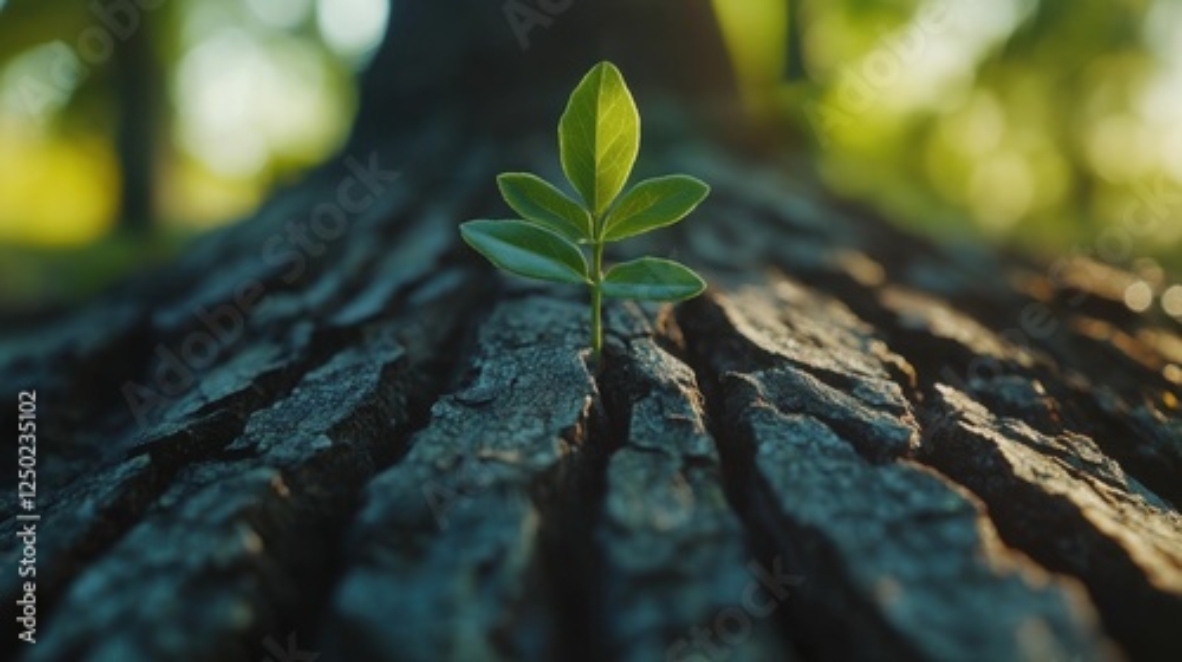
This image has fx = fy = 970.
viewer distance to the green leaf near <599, 135> ... 24.7 centimetres
the green leaf near <599, 135> aperture needed ... 2.1 centimetres
estimated width of the small sprout ... 5.7 centimetres
the green leaf near <599, 135> measured length ... 3.9 centimetres
real distance the small sprout near <592, 209> to the green leaf near <599, 135> ... 2.1 centimetres
